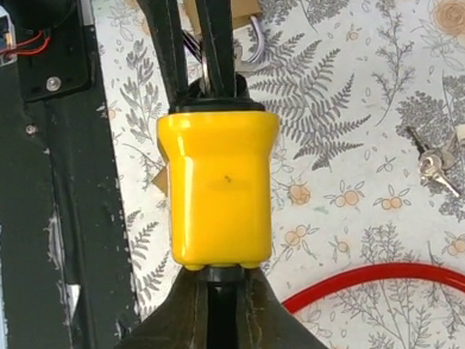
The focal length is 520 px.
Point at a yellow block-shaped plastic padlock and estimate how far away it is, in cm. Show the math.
Pixel: (214, 142)
Endpoints: (217, 110), (223, 263)
Apparent size = sqrt((223 - 217)**2 + (263 - 110)**2) = 153 px
Real size ~ 3.3 cm
Depth = focal length * real size / apparent size = 520 * 3.3 / 153 = 11.2 cm
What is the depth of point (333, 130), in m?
0.45
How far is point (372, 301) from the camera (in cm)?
41.1
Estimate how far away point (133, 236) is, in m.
0.45
